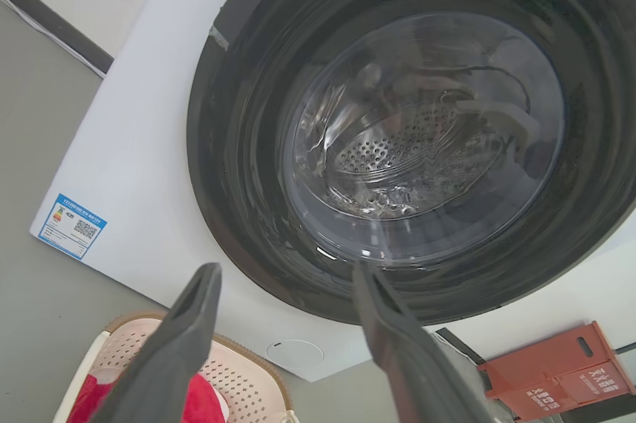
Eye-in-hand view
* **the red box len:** 16 inches
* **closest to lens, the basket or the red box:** the basket
